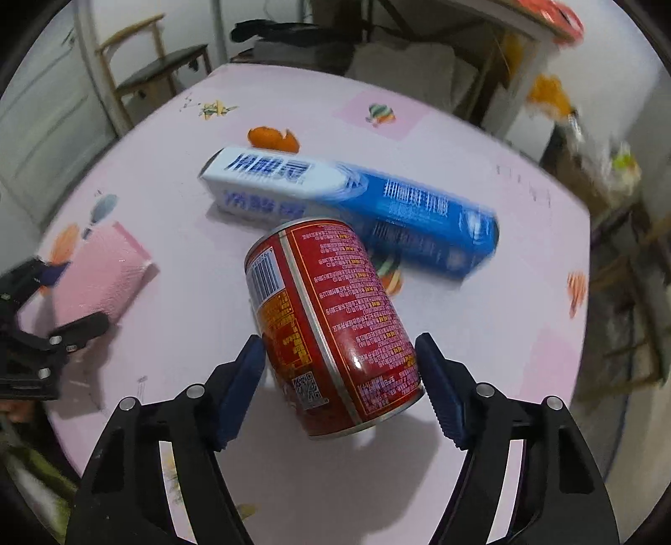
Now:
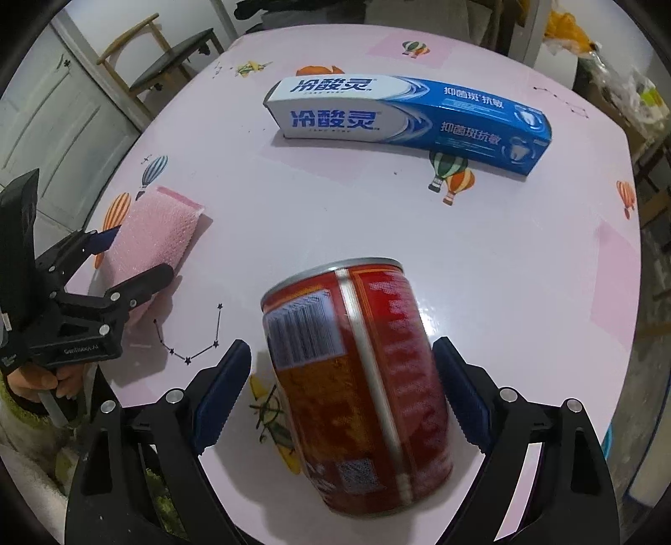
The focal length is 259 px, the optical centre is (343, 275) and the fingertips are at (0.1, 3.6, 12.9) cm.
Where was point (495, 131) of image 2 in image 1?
[431, 240]
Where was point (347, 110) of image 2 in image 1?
[277, 200]
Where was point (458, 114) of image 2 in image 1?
[392, 221]
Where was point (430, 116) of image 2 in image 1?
[362, 217]
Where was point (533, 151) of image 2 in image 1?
[473, 260]
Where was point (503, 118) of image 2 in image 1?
[443, 229]
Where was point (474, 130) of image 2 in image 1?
[408, 237]
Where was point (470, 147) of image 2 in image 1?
[403, 251]
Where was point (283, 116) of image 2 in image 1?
[218, 192]
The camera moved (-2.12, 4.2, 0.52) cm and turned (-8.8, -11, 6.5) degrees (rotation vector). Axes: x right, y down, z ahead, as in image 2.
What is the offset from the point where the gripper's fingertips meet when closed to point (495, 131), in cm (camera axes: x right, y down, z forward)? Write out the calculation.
Match in image 1: (431, 240)
Lens distortion: too large to triangulate
Depth by eye: about 12.4 cm
Right of the camera: about 9.6 cm
Down from the camera: about -9.1 cm
From the fingertips = (right, down, depth) - fingertips = (9.6, -9.1, 12.4) - (0.1, 3.6, 12.9) = (9.5, -12.7, -0.5) cm
Between the fingers? no
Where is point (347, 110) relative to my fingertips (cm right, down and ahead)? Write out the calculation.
Match in image 1: (277, 200)
Lens distortion: too large to triangulate
Depth by eye: about 14.6 cm
Right of the camera: about 0.3 cm
Down from the camera: about -10.9 cm
From the fingertips = (right, down, depth) - fingertips = (0.3, -10.9, 14.6) - (0.1, 3.6, 12.9) = (0.2, -14.5, 1.7) cm
Between the fingers? no
